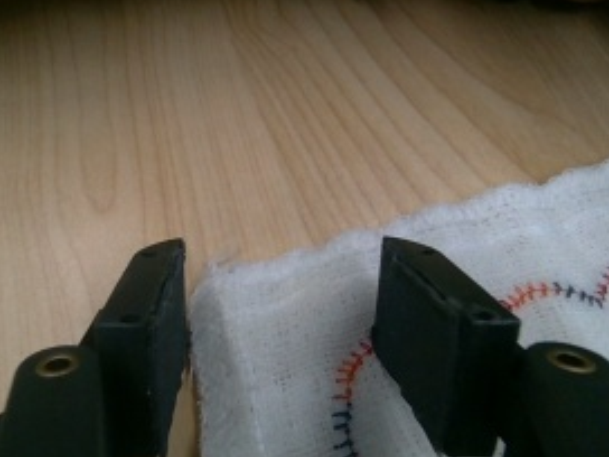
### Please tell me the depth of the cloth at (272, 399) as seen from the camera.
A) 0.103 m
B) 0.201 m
A

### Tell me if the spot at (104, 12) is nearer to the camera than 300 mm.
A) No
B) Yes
B

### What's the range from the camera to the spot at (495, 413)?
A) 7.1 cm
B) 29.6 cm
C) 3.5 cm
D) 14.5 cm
A

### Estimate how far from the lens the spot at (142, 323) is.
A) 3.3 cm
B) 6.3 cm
B

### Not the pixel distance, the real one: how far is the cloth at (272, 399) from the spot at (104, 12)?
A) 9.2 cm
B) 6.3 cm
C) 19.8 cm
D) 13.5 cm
D

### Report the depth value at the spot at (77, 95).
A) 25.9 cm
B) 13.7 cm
B

